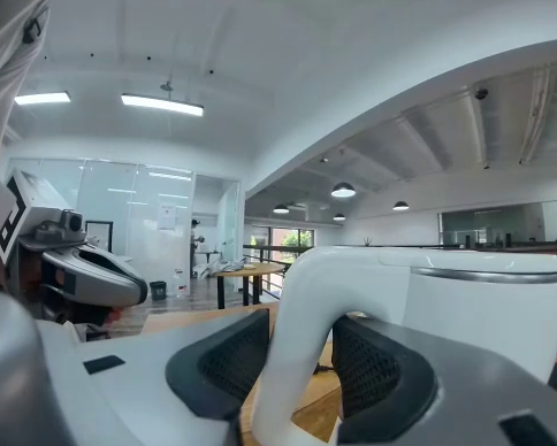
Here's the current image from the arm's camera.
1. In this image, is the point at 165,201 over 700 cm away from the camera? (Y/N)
N.
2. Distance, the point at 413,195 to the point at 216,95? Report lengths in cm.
~605.8 cm.
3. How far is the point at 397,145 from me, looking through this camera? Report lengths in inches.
~137.1 in.
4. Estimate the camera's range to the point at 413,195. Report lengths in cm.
~467.5 cm.
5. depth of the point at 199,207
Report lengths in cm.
~446.1 cm.
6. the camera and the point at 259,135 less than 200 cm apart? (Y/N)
N.
